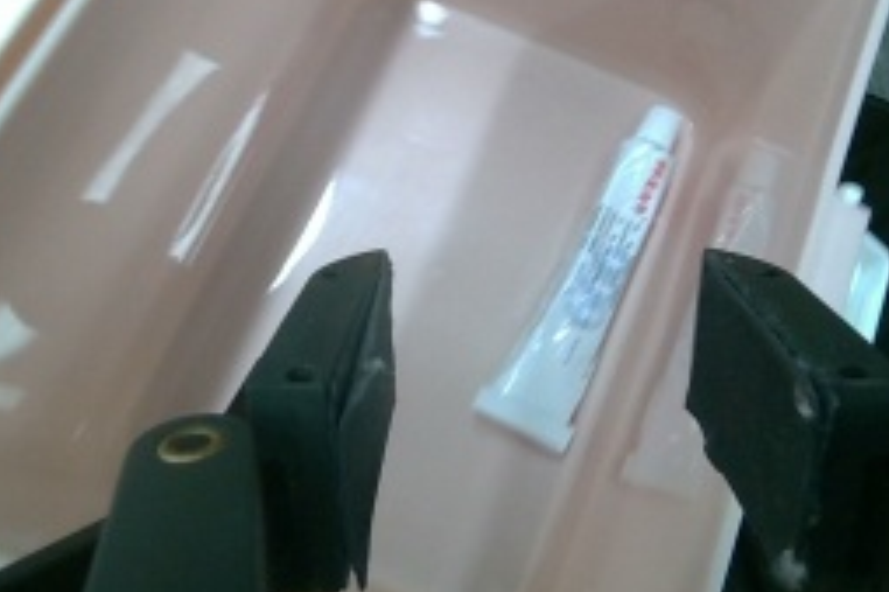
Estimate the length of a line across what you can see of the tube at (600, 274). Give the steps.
Physical size ≈ 12.5 cm
Edge pixels: (518, 430), (677, 130)
Apparent size = √((677 - 518)² + (430 - 130)²) = 340 px
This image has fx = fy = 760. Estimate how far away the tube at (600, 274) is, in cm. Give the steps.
Depth = focal length × physical size / apparent size = 760 × 12.5 / 340 = 27.9 cm
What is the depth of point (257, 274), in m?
0.266
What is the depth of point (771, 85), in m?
0.239
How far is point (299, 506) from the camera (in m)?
0.074
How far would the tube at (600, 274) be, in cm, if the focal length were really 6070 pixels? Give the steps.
Depth = focal length × physical size / apparent size = 6070 × 12.5 / 340 = 223.2 cm
